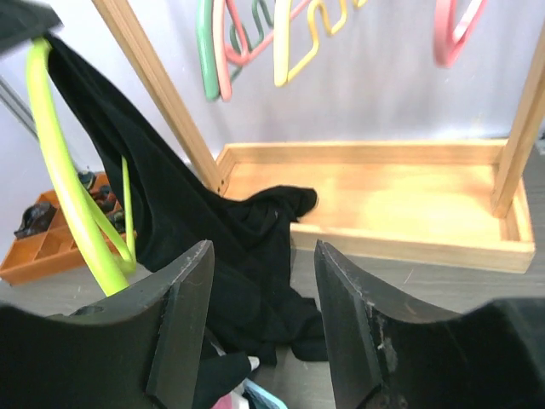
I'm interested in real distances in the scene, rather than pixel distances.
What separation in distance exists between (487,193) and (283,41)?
1.628ft

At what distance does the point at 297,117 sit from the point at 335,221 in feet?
0.871

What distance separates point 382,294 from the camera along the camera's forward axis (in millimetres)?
85

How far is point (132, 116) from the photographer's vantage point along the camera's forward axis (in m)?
0.310

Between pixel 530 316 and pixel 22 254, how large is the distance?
3.015ft

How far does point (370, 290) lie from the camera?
88mm

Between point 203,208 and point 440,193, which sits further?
point 440,193

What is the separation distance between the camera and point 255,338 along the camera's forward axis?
1.418ft

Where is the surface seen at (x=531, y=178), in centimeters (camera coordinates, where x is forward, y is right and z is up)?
(56.1, 44.7, 5.1)

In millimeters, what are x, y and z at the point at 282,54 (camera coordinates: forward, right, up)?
(229, 10, 105)

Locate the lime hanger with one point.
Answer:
(61, 170)

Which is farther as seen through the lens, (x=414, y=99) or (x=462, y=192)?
(x=414, y=99)

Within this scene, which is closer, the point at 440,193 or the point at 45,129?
the point at 45,129

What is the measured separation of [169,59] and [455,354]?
2.496 ft

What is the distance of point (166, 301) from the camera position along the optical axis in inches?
3.35

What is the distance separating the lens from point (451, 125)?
681 millimetres

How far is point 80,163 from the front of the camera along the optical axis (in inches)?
38.97

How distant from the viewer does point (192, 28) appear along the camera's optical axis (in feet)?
2.084
